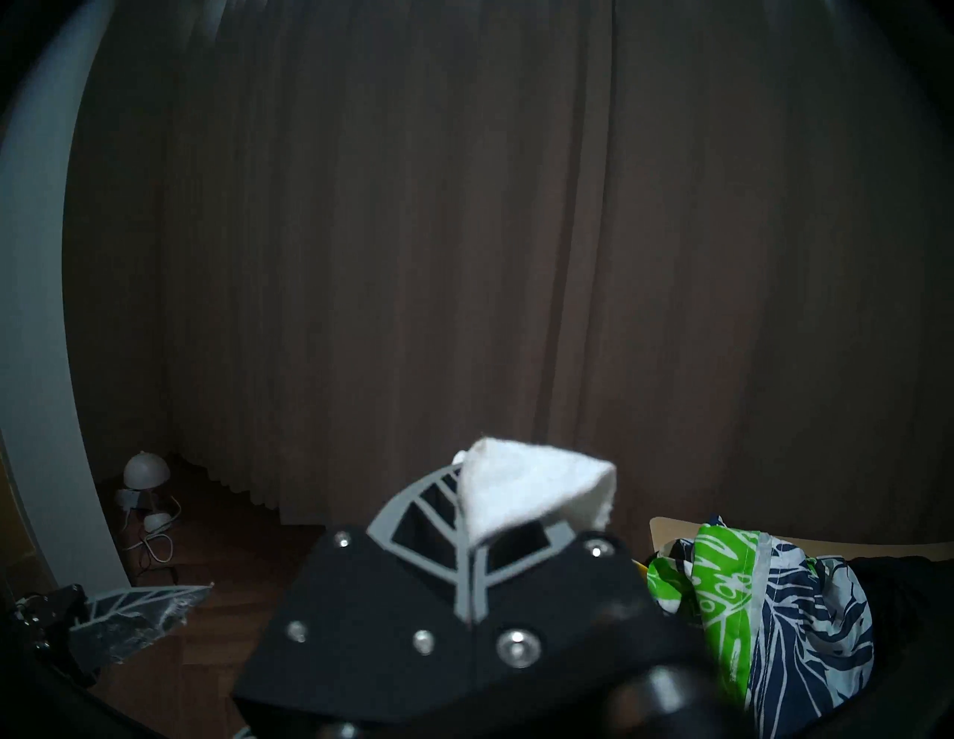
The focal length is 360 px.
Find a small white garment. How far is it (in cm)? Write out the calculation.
Location: (511, 483)
Endpoints: (459, 495), (616, 473)
Apparent size = sqrt((616 - 459)**2 + (495 - 473)**2) = 159 px
Real size ~ 4.4 cm
Distance = focal length * real size / apparent size = 360 * 4.4 / 159 = 10.0 cm
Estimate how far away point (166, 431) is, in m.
1.609
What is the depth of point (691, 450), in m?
0.860
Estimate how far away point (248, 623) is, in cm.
92.5
